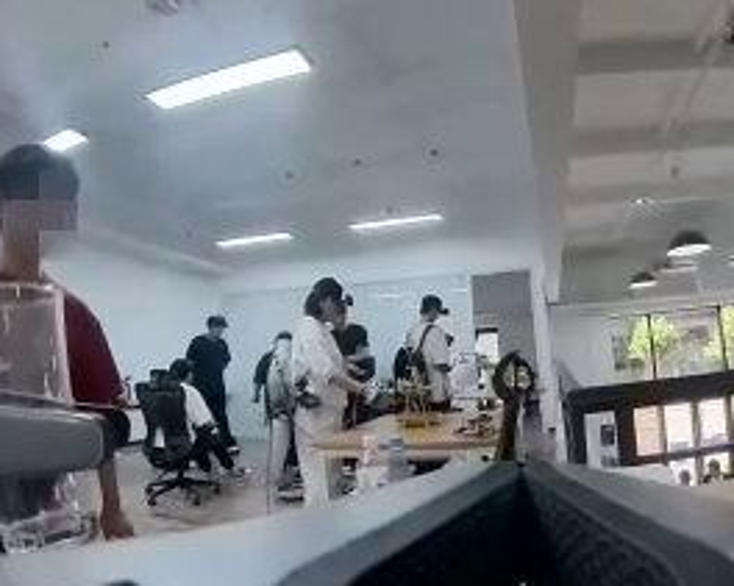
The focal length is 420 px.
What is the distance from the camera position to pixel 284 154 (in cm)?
517.7

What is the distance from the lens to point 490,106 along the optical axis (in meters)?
3.91

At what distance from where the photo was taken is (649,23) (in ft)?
8.10

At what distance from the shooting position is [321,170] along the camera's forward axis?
558.0 centimetres

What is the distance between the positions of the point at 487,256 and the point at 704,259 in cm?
344.9

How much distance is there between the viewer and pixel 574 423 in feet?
3.81

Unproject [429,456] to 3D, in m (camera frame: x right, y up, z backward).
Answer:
(0.259, -0.767, -1.918)

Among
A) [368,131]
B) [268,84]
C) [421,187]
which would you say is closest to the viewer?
[268,84]

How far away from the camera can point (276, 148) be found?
508.2cm

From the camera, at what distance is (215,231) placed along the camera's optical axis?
6.94 meters

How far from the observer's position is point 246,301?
23.064 ft

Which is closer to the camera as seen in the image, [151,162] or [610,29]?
[610,29]

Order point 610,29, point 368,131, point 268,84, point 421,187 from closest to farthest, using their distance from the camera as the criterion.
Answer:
1. point 610,29
2. point 268,84
3. point 368,131
4. point 421,187

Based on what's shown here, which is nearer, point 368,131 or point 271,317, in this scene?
point 368,131

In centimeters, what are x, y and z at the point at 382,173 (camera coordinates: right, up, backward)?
(15.6, 157.6, -556.3)

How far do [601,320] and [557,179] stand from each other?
426.7 cm

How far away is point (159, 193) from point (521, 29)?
250.48 inches

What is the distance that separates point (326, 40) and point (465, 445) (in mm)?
3187

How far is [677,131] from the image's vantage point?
3.74m

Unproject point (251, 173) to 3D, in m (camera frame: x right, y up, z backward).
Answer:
(-1.573, 1.541, -5.707)

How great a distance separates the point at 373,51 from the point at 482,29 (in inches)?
36.93

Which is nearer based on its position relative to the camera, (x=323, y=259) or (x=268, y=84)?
(x=268, y=84)

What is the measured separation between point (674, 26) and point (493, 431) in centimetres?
347.9
